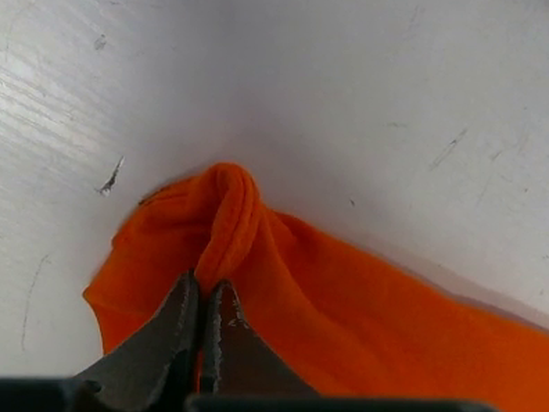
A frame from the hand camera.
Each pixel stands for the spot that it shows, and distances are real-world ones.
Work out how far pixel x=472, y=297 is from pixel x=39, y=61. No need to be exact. approx 0.17 meters
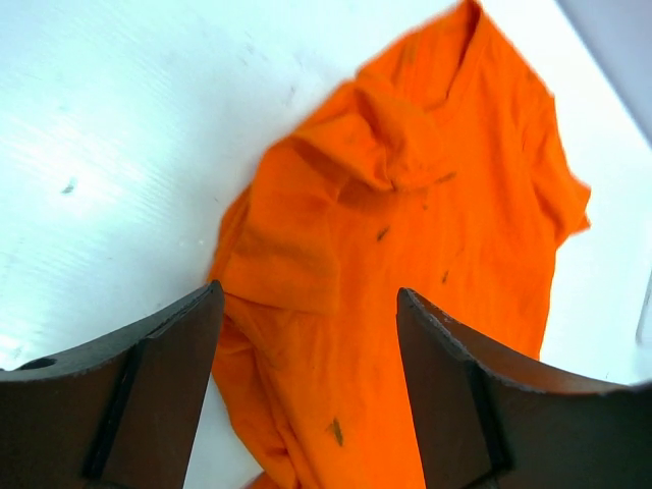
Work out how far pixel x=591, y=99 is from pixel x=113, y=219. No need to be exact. approx 0.49 meters
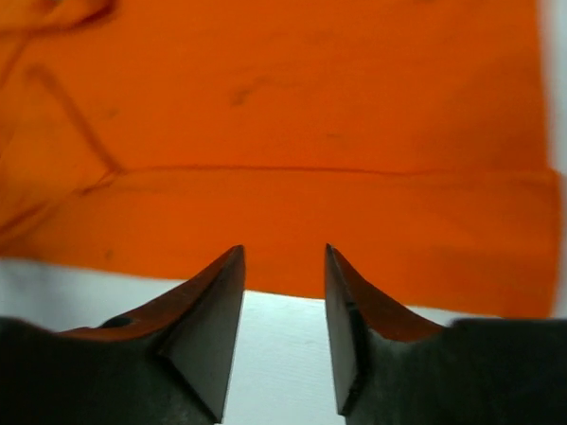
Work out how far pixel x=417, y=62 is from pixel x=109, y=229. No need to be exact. approx 0.34 meters
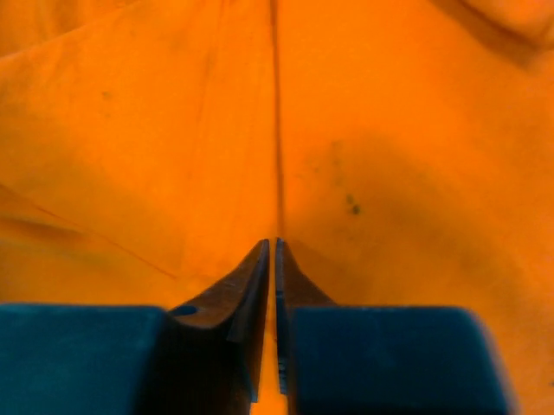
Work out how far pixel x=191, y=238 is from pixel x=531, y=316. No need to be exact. approx 0.17 meters
